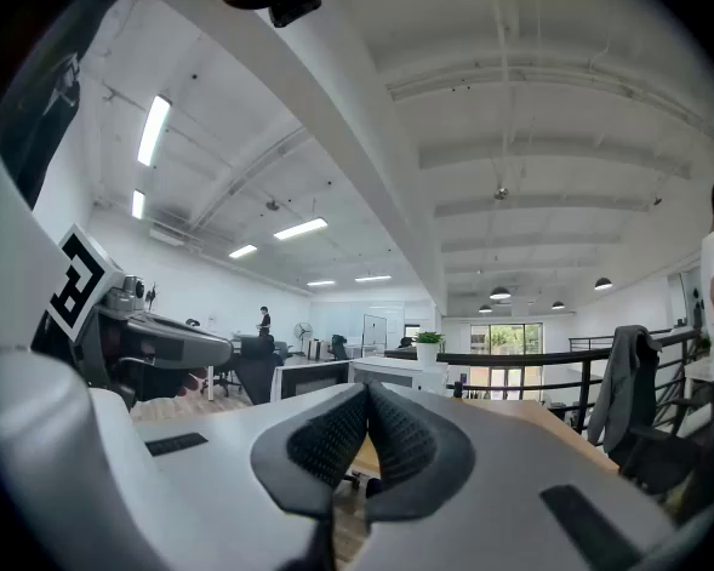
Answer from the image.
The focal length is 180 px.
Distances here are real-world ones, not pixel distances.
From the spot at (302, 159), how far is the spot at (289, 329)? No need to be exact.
roughly 5.7 meters

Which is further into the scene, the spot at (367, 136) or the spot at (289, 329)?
The spot at (289, 329), it's more distant.

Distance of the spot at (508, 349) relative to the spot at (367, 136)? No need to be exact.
Around 7.1 meters.

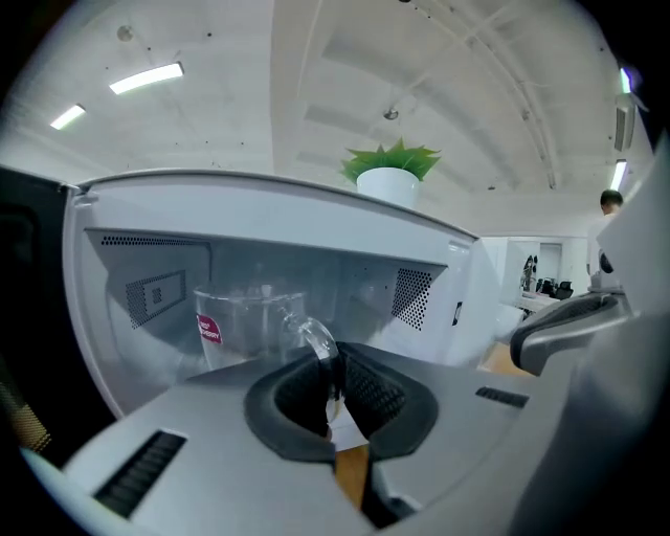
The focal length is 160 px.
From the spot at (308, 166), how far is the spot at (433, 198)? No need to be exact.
roughly 4.6 meters

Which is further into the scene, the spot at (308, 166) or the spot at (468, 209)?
The spot at (468, 209), it's more distant.

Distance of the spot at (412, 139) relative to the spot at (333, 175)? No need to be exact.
Around 2.6 meters.

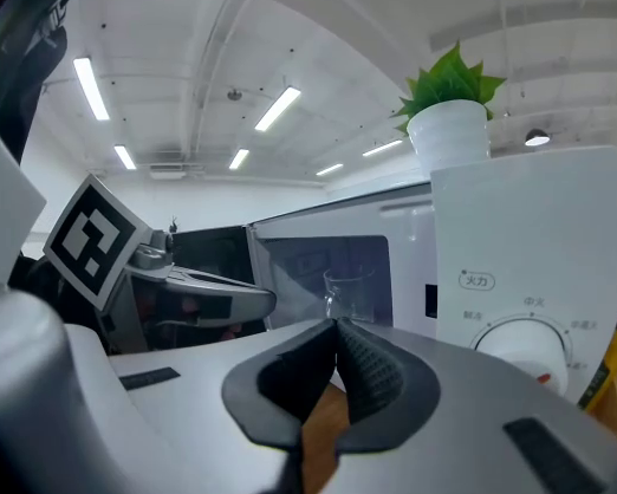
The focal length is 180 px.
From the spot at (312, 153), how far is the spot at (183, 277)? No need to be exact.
roughly 6.4 meters

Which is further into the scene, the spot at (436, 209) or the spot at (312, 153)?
The spot at (312, 153), it's more distant.

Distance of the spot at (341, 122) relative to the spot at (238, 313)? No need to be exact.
Around 5.1 meters.

